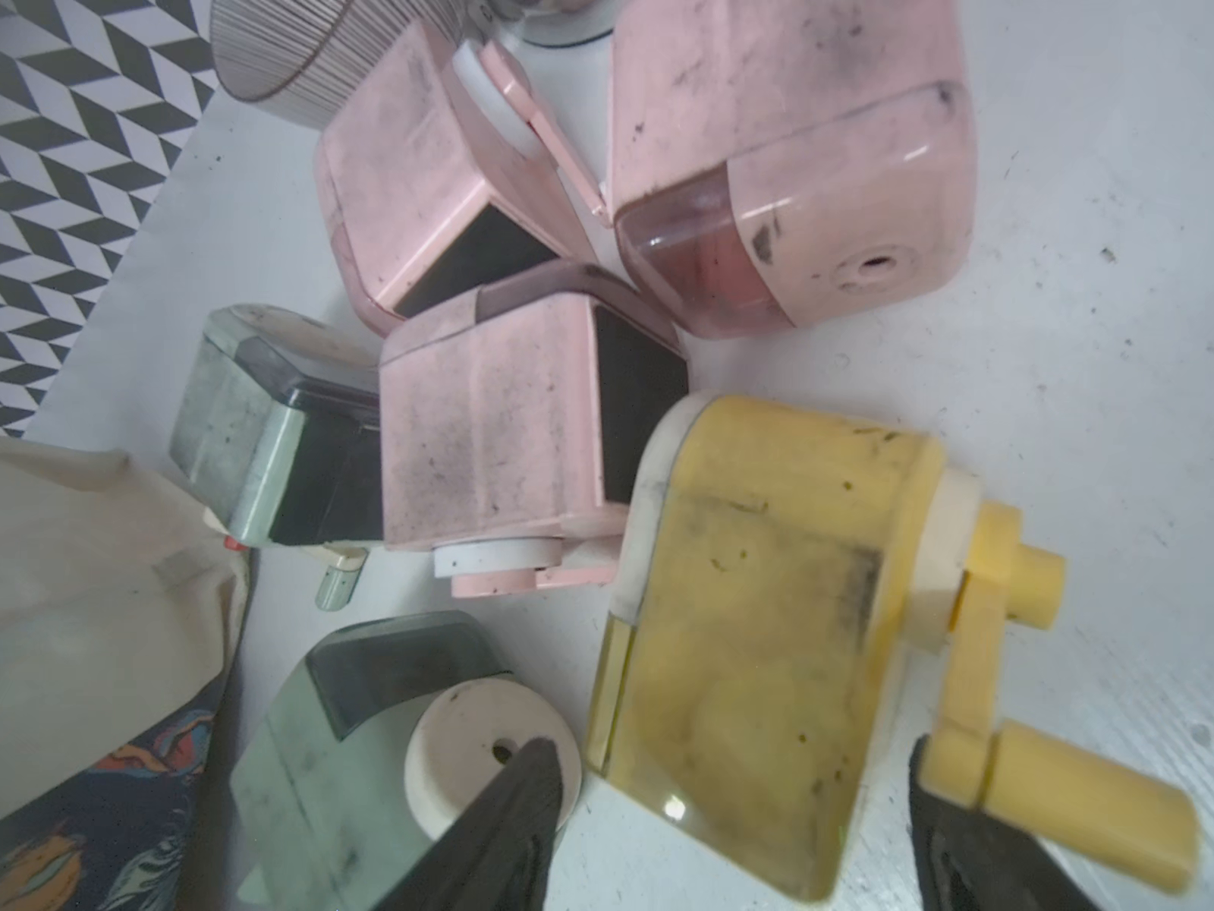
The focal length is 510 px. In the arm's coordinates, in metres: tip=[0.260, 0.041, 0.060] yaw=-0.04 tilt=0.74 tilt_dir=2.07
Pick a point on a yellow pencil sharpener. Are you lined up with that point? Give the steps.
Yellow pencil sharpener: pixel (815, 548)
Going straight down, the gripper lands at: (763, 683)
Error right in the image ≈ 0.026 m
Error up in the image ≈ 0.035 m
Image right, in the arm's axes = (cos(yaw), sin(yaw)) = (cos(-0.04), sin(-0.04)) = (0.999, -0.040)
Image up, in the arm's axes = (-sin(yaw), cos(yaw)) = (0.040, 0.999)
Move = error right × image right + error up × image up = 0.026 × (0.999, -0.040) + 0.035 × (0.040, 0.999) = (0.027, 0.034) m
Target = tip + move = (0.260, 0.041) + (0.027, 0.034) = (0.287, 0.075) m
Distance to move = √(0.027² + 0.034²) = 0.043 m
Lined up (within 0.02 m)? 0.043 ≥ 0.02, so no
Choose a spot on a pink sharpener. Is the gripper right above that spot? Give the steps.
Pink sharpener: pixel (794, 115)
Going straight down, the gripper lands at: (763, 683)
Error right in the image ≈ 0.025 m
Error up in the image ≈ 0.111 m
Image right, in the arm's axes = (cos(yaw), sin(yaw)) = (cos(-0.04), sin(-0.04)) = (0.999, -0.040)
Image up, in the arm's axes = (-sin(yaw), cos(yaw)) = (0.040, 0.999)
Move = error right × image right + error up × image up = 0.025 × (0.999, -0.040) + 0.111 × (0.040, 0.999) = (0.029, 0.110) m
Target = tip + move = (0.260, 0.041) + (0.029, 0.110) = (0.289, 0.151) m
Distance to move = √(0.029² + 0.110²) = 0.114 m
Lined up (within 0.02 m)? 0.114 ≥ 0.02, so no
